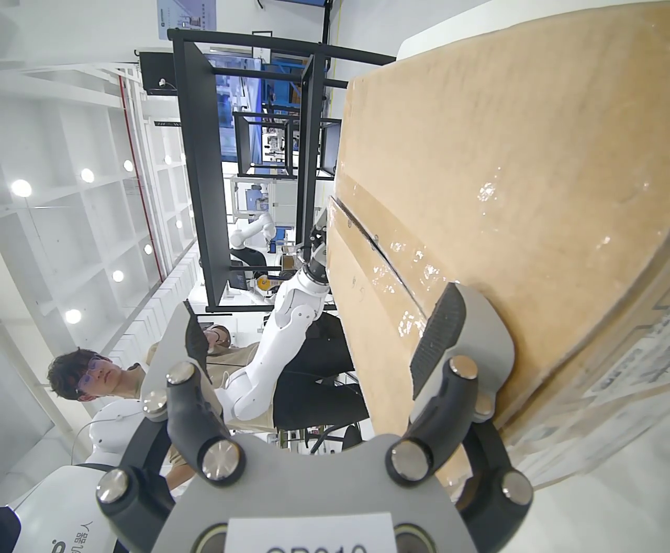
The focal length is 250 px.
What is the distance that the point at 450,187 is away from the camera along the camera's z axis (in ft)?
0.363

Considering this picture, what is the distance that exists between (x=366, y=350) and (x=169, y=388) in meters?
0.163

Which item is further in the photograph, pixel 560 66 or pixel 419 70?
pixel 419 70

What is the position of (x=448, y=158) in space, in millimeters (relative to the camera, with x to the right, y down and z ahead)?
(55, -55, 110)

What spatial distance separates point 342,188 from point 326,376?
0.819 meters

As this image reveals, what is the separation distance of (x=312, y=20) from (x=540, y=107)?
425.7 cm

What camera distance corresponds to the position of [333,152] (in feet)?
4.926

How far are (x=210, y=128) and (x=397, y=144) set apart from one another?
0.845m

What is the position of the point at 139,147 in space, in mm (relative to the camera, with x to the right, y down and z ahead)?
(-3174, -2277, 4127)

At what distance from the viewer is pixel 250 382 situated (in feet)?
1.932

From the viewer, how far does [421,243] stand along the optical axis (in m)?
0.135

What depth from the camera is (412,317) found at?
5.70 inches

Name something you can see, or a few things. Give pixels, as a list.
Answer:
- printed label (629,366)

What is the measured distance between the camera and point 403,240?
0.153 m

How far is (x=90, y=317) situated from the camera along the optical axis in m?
3.778

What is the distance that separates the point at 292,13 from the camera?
2800 millimetres

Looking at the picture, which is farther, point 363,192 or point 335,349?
point 335,349

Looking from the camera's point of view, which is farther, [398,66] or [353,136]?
[353,136]
